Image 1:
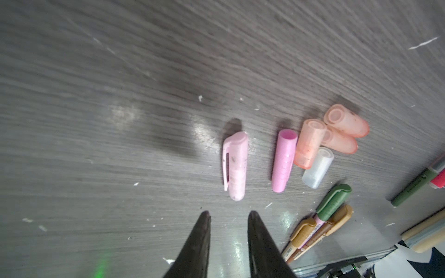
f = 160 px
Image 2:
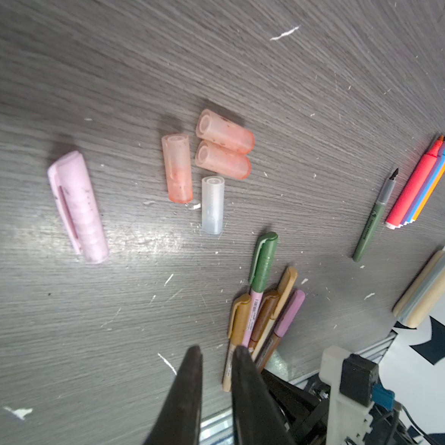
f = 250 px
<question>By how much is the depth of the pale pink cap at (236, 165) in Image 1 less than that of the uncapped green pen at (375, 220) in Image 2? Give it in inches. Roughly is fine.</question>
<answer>8 inches</answer>
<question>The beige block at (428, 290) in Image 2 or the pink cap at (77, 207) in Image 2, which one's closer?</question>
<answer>the pink cap</answer>
